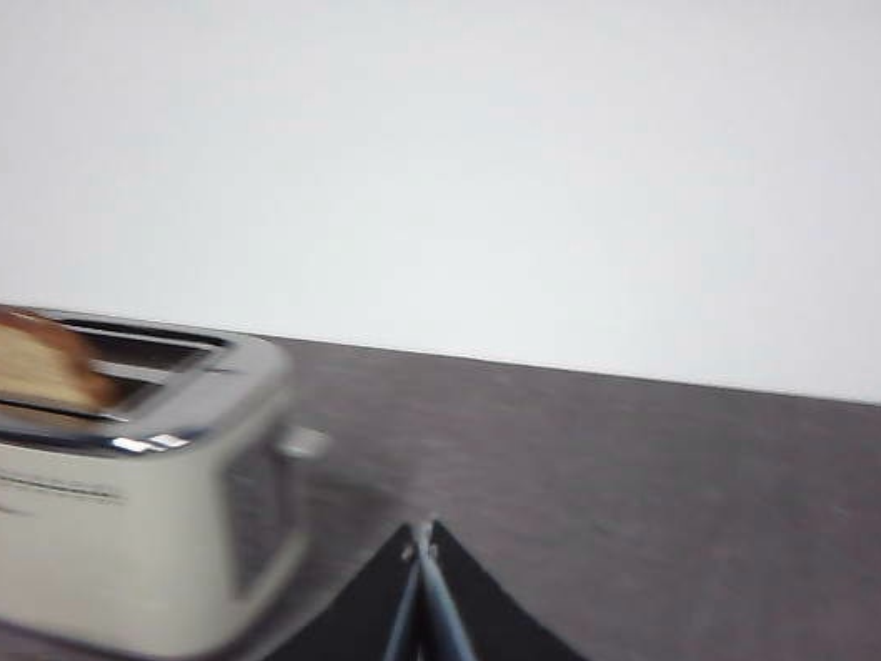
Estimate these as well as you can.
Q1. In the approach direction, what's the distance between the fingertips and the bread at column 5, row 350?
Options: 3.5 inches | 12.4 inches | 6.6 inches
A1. 12.4 inches

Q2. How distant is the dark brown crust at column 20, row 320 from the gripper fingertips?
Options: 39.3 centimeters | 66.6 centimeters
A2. 39.3 centimeters

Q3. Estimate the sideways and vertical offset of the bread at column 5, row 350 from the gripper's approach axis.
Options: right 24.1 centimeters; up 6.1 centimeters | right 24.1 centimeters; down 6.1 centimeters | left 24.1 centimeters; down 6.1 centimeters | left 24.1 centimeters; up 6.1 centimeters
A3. left 24.1 centimeters; down 6.1 centimeters

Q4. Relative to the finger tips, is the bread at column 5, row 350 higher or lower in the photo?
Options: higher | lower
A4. higher

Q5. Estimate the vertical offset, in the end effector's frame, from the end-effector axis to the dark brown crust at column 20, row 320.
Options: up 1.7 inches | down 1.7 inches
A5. down 1.7 inches

